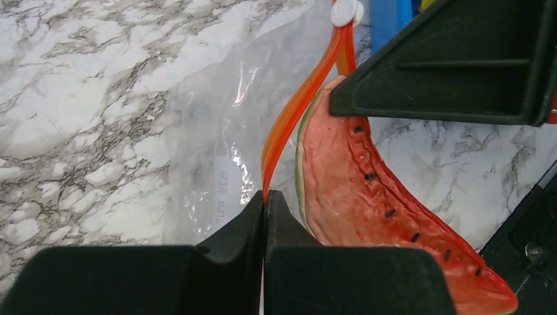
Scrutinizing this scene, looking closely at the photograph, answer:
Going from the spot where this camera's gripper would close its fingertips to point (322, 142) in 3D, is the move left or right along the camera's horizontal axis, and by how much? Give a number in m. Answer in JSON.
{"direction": "right", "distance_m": 0.029}

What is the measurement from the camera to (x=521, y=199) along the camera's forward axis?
42.0cm

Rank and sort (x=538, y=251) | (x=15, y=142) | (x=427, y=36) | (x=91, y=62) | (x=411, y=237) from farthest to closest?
(x=538, y=251) > (x=91, y=62) > (x=15, y=142) > (x=411, y=237) > (x=427, y=36)

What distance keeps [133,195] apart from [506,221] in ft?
1.625

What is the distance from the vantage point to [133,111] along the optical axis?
34.7 centimetres

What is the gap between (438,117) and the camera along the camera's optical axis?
12.6 centimetres

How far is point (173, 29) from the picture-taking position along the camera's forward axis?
1.277ft

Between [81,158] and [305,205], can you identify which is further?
[81,158]

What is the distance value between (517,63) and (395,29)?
23.4 centimetres

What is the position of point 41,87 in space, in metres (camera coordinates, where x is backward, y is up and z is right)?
(-0.335, 0.088, -0.286)

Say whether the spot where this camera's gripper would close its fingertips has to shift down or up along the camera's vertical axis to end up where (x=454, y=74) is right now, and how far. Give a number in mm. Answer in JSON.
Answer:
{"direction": "up", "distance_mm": 57}

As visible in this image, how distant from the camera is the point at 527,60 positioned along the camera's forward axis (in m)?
0.106

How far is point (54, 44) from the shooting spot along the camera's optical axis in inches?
13.89

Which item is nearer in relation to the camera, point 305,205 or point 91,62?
point 305,205

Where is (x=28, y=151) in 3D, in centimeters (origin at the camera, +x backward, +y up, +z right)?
(-31.3, 1.0, -28.1)

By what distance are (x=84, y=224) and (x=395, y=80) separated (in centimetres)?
33.3

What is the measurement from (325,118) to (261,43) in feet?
0.994

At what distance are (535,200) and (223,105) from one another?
0.473 m

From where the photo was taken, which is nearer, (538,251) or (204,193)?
(204,193)

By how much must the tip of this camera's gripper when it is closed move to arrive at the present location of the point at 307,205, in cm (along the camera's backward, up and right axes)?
(-0.1, -0.5, 2.1)

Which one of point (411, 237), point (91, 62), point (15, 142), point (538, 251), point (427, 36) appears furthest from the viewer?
point (538, 251)

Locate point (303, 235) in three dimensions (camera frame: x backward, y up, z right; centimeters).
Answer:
(-8.8, -2.3, 0.7)

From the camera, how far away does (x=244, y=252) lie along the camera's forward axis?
72 millimetres

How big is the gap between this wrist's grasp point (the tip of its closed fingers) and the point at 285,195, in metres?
0.205

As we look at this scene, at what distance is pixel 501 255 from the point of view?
0.381 meters

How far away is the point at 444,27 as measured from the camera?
120 mm

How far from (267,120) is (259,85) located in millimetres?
53
